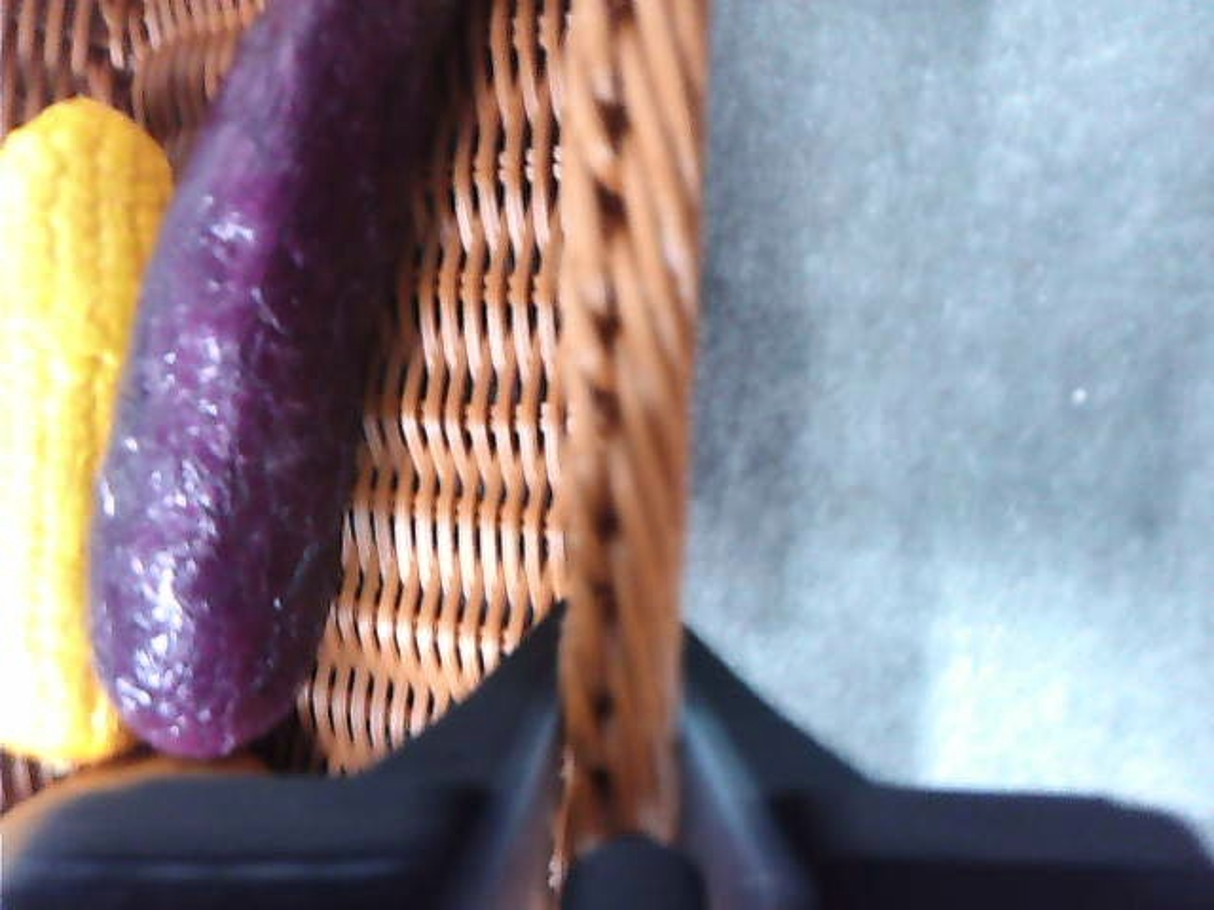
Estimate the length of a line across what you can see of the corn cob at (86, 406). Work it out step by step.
Physical size ≈ 13.2 cm
Edge pixels: (86, 99), (86, 764)
Size in pixels = 764 - 99 = 665 px
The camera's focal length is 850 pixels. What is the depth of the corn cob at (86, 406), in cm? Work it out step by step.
Distance = focal length · physical size / size in pixels = 850 · 13.2 / 665 = 16.9 cm
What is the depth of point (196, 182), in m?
0.14
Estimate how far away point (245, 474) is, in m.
0.15
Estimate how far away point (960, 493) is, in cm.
14.5
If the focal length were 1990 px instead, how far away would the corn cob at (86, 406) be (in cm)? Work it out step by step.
Distance = focal length · physical size / size in pixels = 1990 · 13.2 / 665 = 39.5 cm
